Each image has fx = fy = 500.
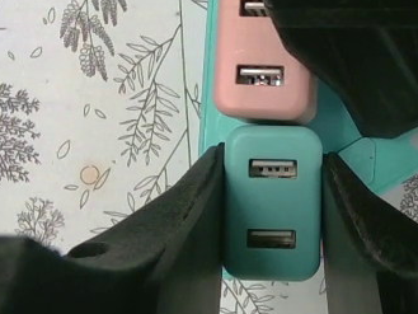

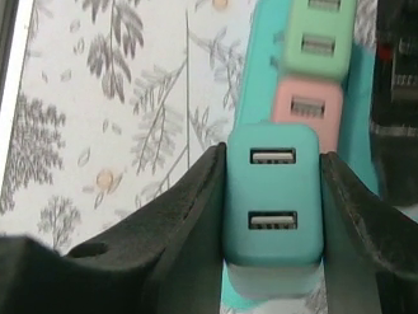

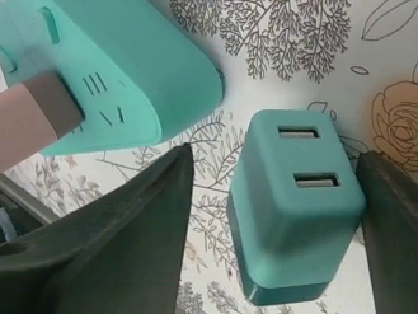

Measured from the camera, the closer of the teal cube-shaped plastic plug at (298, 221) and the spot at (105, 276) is the spot at (105, 276).
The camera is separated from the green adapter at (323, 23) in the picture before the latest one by 18.0 cm.
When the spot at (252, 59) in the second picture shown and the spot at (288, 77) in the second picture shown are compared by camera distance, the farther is the spot at (252, 59) in the second picture shown.
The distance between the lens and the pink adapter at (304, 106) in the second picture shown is 18.3 cm.
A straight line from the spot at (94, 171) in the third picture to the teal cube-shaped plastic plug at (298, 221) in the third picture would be 21.8 cm long.
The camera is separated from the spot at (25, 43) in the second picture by 24.9 cm.
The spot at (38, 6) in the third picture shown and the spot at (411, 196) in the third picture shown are 15.6 cm apart.
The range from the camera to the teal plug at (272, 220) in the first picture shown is 12.8 cm.
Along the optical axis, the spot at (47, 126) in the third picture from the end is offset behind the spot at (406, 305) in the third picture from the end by 16.0 cm.
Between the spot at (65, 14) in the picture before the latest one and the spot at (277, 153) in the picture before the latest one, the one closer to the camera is the spot at (277, 153) in the picture before the latest one.
